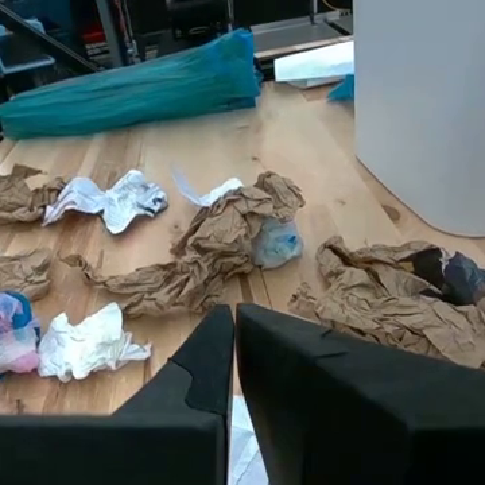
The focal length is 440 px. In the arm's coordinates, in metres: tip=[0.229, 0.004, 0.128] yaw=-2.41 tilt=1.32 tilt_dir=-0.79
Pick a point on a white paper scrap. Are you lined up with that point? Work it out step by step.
White paper scrap: at (85, 348)
Going straight down, the gripper lands: below the picture
Offset right in the picture ~ -0.104 m
Offset up in the picture ~ 0.115 m
Picture right, in the arm's axes = (cos(yaw), sin(yaw)) = (cos(-2.41), sin(-2.41)) = (-0.744, -0.668)
Picture up, in the arm's axes = (-sin(yaw), cos(yaw)) = (0.668, -0.744)
Move = offset right * picture right + offset up * picture up = -0.104 * (-0.744, -0.668) + 0.115 * (0.668, -0.744) = (0.154, -0.016) m
Goal = tip + move = (0.229, 0.004) + (0.154, -0.016) = (0.383, -0.012) m
Distance to move = sqrt(0.154**2 + (-0.016)**2) = 0.155 m
Lined up (within 0.02 m)? 0.155 >= 0.02, so no
